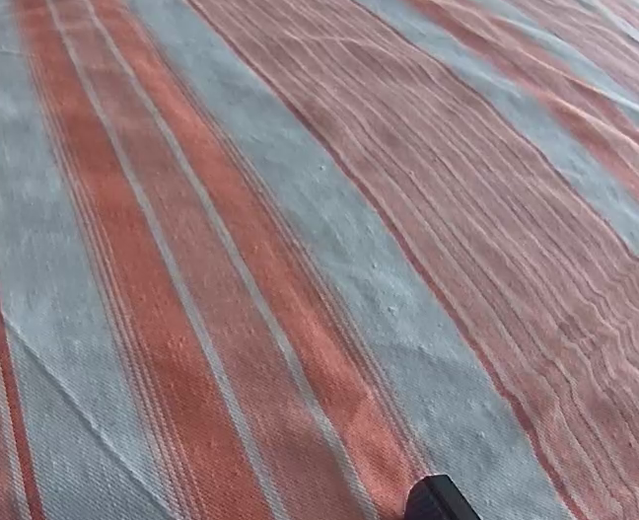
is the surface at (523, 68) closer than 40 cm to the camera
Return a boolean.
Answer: True
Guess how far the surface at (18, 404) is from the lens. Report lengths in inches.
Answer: 4.8 in
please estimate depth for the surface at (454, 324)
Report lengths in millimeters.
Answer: 158 mm
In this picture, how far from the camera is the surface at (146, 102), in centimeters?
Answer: 20.9 cm
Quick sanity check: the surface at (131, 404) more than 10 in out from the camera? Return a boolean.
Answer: False
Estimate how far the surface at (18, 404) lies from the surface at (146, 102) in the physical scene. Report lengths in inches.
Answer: 4.9 in
